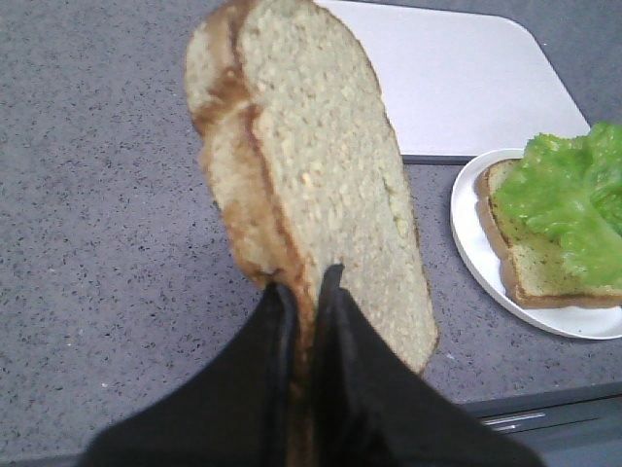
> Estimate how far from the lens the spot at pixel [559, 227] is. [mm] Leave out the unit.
371
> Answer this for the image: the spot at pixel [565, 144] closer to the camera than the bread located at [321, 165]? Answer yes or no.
No.
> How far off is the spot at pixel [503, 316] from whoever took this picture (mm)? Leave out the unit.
365
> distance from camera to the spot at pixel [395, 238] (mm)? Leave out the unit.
172
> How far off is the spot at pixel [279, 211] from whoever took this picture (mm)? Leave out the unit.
114
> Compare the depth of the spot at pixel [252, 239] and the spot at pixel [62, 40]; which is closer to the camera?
spot at pixel [252, 239]
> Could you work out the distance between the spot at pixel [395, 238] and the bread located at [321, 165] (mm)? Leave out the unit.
52
